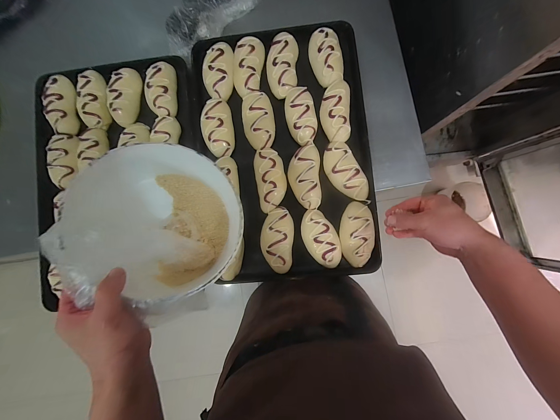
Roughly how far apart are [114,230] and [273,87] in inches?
18.44

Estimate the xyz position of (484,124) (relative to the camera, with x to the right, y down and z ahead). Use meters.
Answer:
(0.932, -0.388, 1.078)

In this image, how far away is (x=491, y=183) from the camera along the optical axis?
3.384 feet

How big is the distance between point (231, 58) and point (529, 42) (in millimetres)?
571

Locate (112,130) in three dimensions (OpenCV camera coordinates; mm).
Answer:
(-434, -205, 616)

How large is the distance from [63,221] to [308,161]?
430 mm

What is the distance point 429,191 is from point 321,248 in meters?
1.09

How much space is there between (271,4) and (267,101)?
1.030 ft

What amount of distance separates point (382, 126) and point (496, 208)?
2.753 ft

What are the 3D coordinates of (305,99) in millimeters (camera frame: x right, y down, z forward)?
(61, -258, 554)

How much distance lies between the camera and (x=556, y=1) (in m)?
0.36

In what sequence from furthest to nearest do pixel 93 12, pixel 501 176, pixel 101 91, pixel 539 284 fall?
pixel 501 176
pixel 93 12
pixel 101 91
pixel 539 284

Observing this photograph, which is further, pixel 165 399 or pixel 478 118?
pixel 478 118

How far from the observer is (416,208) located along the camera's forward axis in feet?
1.34

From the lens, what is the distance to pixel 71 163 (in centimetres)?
57.9

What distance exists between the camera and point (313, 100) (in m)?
0.57

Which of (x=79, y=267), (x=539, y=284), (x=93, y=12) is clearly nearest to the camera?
(x=79, y=267)

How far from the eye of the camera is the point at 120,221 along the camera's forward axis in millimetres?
304

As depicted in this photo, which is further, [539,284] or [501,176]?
[501,176]

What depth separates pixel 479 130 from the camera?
1.10 meters

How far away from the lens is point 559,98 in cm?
85.8

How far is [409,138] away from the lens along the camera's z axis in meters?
0.57

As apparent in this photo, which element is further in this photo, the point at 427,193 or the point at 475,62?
the point at 427,193
